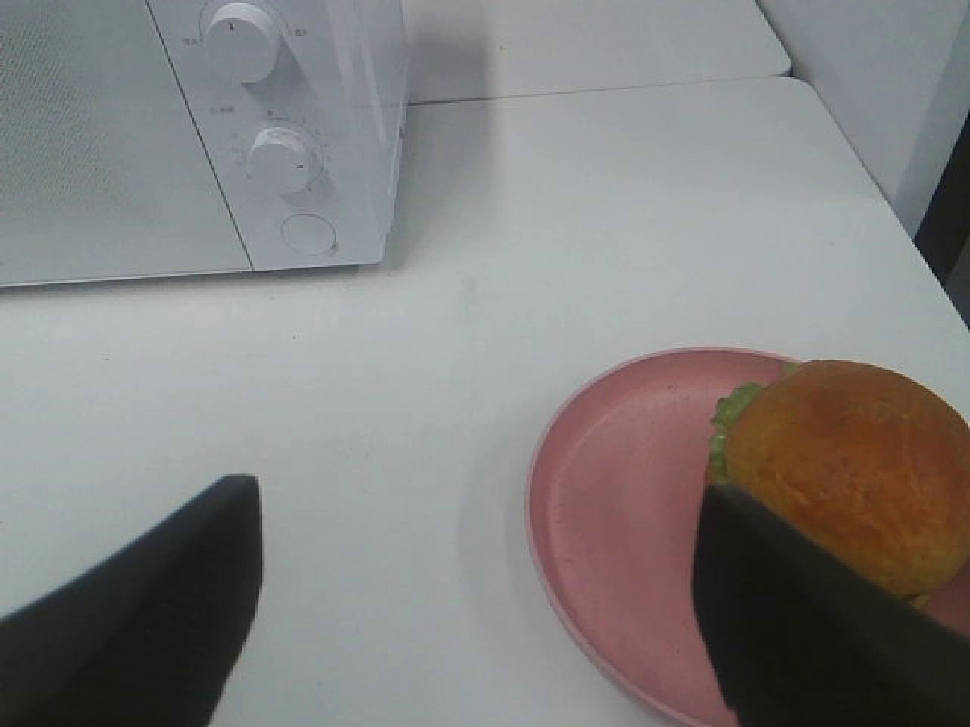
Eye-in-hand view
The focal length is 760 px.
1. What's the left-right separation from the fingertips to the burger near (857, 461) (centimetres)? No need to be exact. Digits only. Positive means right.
14
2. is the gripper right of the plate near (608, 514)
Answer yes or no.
No.
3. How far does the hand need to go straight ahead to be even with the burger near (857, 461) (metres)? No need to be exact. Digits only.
0.15
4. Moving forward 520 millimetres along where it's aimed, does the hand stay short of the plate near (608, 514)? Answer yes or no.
No.
